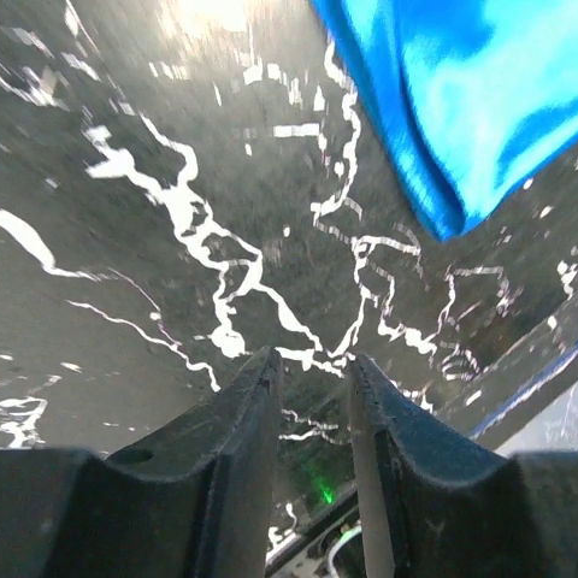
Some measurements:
Along the camera's viewing axis, the napkin at (506, 84) is 197 mm out.
To bring the tool in line with the napkin at (506, 84), nudge it right.
